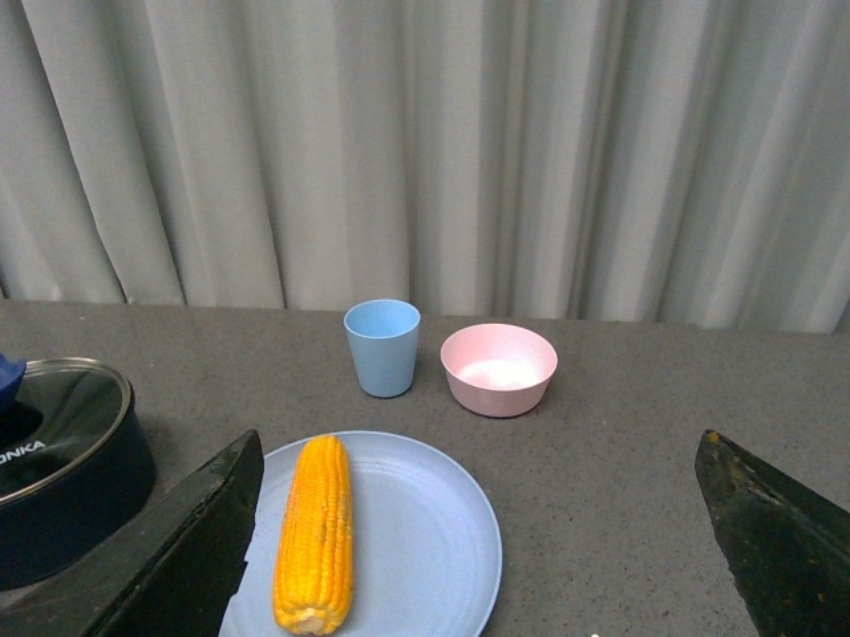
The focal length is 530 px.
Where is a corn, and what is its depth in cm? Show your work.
Position in the image: (316, 532)
Edges: (282, 535), (353, 535)
Size in pixels = 353 − 282 = 71 px
Physical size ≈ 4.9 cm
Distance from the camera = focal length × physical size / size in pixels = 530 × 4.9 / 71 = 36.6 cm
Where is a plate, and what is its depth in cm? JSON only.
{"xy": [425, 532], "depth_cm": 40.9}
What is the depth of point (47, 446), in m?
0.485
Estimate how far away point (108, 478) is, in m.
0.397
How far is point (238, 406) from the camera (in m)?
0.557
